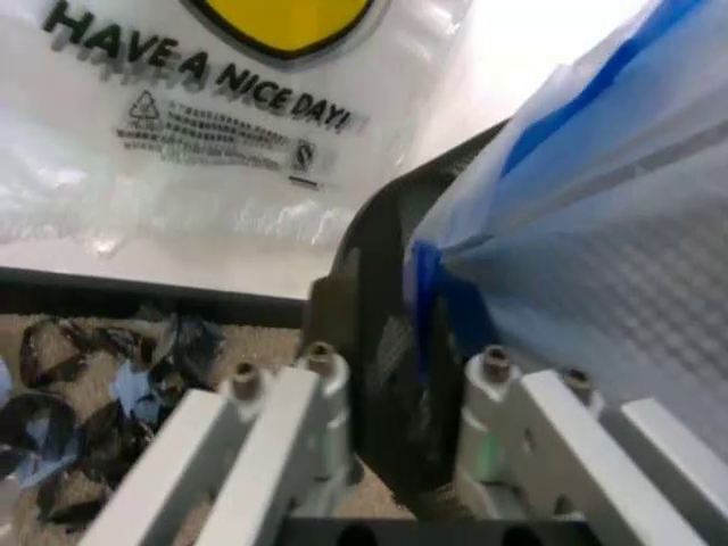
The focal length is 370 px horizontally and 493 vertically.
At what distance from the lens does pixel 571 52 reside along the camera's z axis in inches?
15.58

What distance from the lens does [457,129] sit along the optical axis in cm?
39.9

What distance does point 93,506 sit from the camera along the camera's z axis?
354 millimetres
